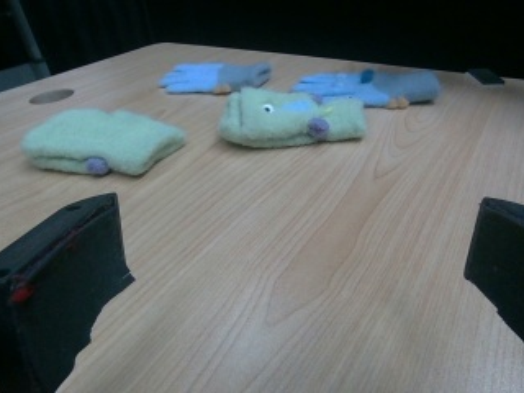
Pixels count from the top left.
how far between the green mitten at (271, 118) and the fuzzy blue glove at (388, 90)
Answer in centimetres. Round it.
13 centimetres
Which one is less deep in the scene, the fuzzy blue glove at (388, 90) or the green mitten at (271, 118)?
the green mitten
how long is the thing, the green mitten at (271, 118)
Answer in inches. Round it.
4 inches
